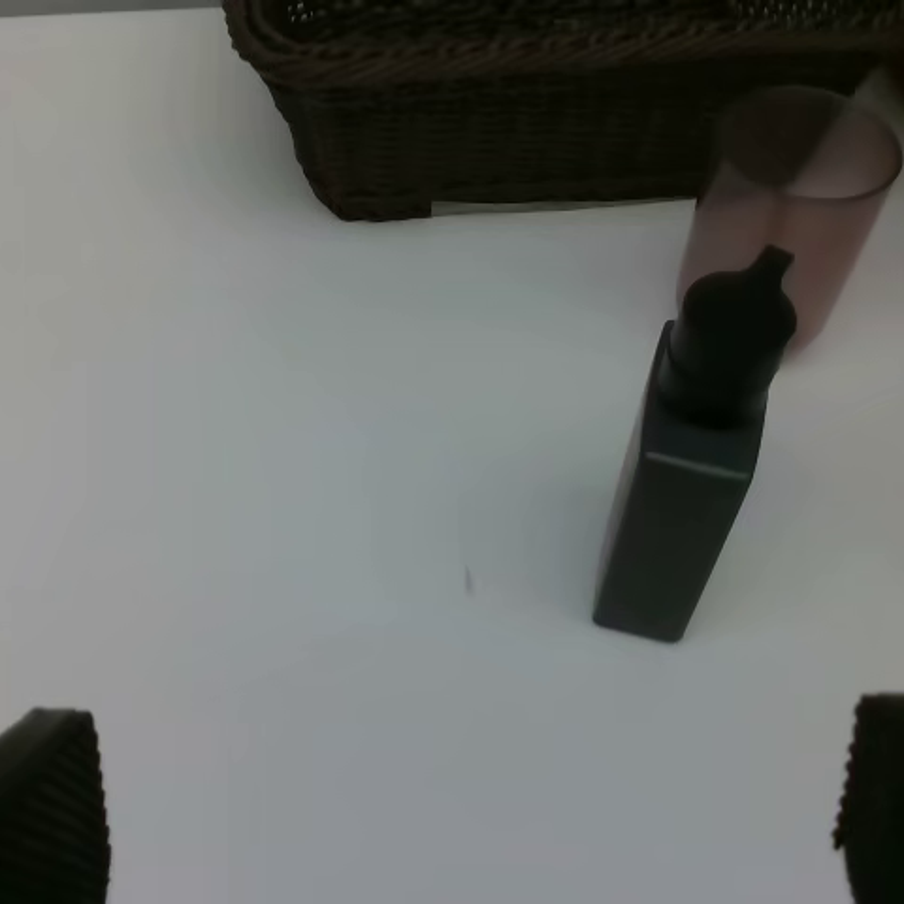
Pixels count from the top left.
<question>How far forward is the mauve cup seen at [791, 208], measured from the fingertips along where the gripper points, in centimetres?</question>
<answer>32.2</answer>
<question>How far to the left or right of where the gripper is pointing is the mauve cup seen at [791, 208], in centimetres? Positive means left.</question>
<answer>-12.6</answer>
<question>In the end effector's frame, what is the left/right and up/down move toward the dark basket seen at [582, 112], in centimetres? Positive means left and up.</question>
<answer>(-5.7, +2.0)</answer>
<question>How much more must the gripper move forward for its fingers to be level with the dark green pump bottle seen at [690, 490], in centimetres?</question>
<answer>20.0</answer>
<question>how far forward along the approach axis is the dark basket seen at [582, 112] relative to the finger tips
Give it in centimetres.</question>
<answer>39.9</answer>
